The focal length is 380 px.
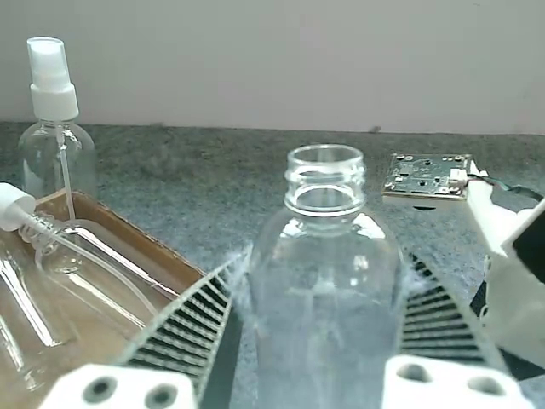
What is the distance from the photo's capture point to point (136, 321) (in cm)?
21.4

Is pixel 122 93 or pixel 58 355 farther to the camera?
pixel 122 93

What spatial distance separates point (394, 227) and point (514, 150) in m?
0.26

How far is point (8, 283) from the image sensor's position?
20.1cm

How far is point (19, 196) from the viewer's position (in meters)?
0.21

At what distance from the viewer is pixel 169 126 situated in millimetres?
445

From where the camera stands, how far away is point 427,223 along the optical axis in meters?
0.35

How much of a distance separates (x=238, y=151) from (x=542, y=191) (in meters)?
0.33

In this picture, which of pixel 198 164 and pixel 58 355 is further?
pixel 198 164

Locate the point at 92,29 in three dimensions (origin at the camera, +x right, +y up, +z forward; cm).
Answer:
(-17.5, 17.0, 37.6)

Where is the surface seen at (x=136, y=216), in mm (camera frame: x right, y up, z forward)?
(-111, -11, 316)

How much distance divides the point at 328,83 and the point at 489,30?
187 millimetres

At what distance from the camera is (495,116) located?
0.50 metres

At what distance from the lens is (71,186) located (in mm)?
249

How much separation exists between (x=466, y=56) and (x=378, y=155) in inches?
6.13

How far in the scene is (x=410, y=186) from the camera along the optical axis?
199 mm

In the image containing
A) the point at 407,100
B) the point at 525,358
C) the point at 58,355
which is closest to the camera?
the point at 525,358
